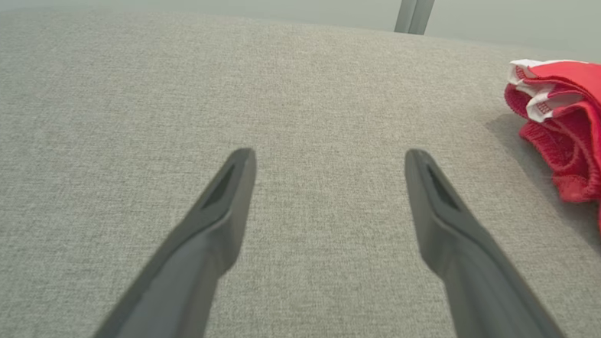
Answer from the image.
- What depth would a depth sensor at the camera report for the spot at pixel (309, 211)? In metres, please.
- 0.215m.
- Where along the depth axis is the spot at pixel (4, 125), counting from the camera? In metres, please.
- 0.238m.
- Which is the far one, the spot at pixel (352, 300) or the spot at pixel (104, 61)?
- The spot at pixel (104, 61).
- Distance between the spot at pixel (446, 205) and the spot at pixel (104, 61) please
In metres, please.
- 0.305m.
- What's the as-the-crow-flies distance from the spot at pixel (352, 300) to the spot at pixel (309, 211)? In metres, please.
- 0.054m.
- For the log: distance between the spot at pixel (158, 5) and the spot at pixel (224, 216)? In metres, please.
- 0.727m.
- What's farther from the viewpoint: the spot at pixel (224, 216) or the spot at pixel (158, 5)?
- The spot at pixel (158, 5).
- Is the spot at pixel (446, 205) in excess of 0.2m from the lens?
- Nope.
